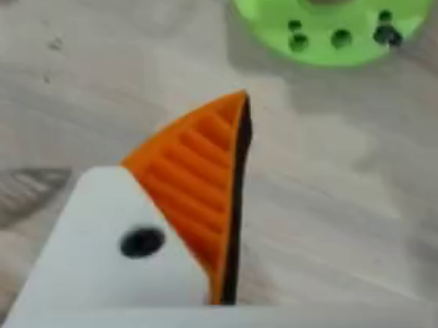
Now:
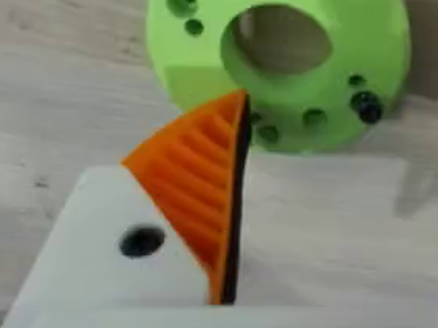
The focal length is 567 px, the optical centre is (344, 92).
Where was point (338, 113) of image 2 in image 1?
[362, 39]
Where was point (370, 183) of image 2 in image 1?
[350, 113]
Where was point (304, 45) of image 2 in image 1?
out of view
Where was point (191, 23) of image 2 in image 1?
out of view
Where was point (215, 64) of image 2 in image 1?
out of view
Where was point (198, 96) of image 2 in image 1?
out of view
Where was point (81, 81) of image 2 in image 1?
out of view
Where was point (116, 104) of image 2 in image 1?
out of view
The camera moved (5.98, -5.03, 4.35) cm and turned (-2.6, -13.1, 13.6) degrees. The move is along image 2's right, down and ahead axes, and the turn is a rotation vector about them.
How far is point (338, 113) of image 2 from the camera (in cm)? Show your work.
In image 1: (362, 39)
Lens distortion: small
With the camera's turn undone = (362, 39) rotated by (2.6, 13.1, -13.6) degrees = (477, -8)
Disparity in x = 477 - 338 = 139 px
Pixels from centre = 477 - 344 = 133 px
Depth = (focal length * move right - pixels from centre * move ahead) / disparity = (567 * 5.98 - 133 * 4.35) / 139 = (3390.66 - 578.55) / 139 = 2812.11 / 139 = 20.2 cm
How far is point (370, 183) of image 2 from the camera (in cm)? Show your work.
In image 1: (350, 113)
Lens distortion: small
With the camera's turn undone = (350, 113) rotated by (2.6, 13.1, -13.6) degrees = (483, 70)
Disparity in x = 483 - 370 = 113 px
Pixels from centre = 483 - 344 = 139 px
Depth = (focal length * move right - pixels from centre * move ahead) / disparity = (567 * 5.98 - 139 * 4.35) / 113 = (3390.66 - 604.65) / 113 = 2786.01 / 113 = 24.7 cm
